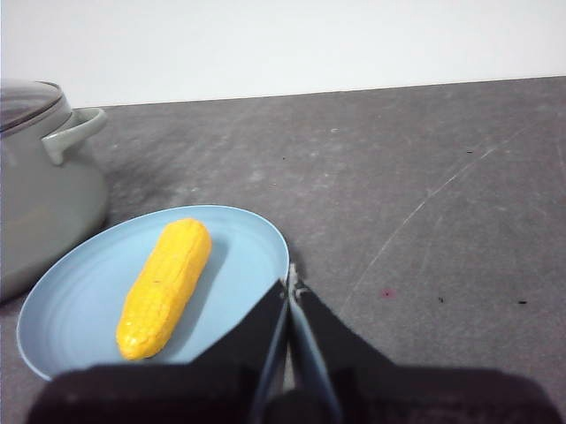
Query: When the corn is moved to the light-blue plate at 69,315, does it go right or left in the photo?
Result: left
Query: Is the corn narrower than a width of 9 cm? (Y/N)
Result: Y
